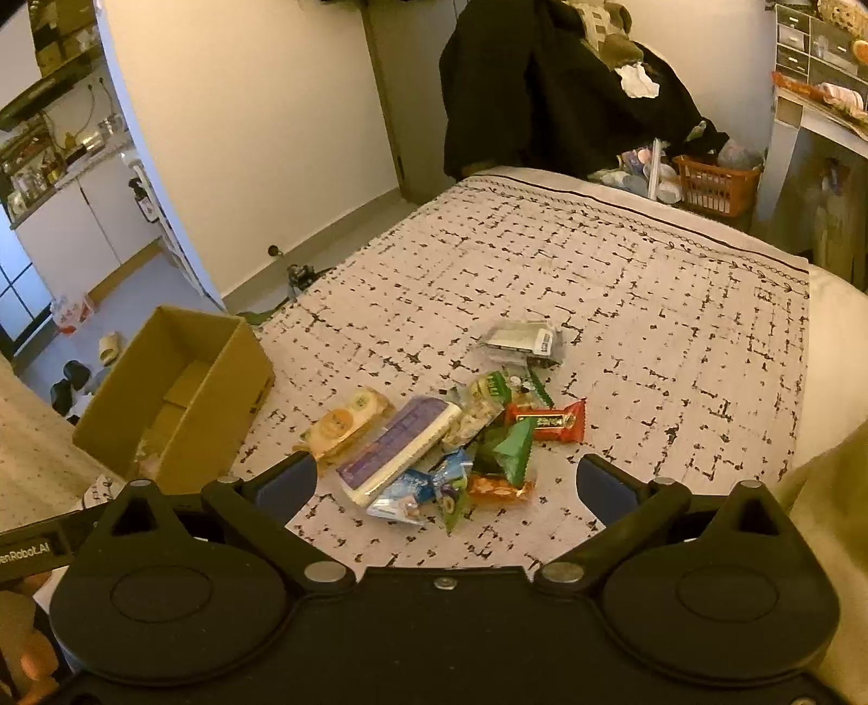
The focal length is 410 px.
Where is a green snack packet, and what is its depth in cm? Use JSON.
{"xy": [510, 454], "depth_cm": 27.6}
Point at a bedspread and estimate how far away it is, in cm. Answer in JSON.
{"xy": [685, 326], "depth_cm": 36.1}
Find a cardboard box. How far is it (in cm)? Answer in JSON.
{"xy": [185, 422], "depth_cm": 28.8}
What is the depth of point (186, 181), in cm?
100.1
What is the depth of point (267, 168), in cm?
119.7
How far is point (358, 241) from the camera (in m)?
1.499
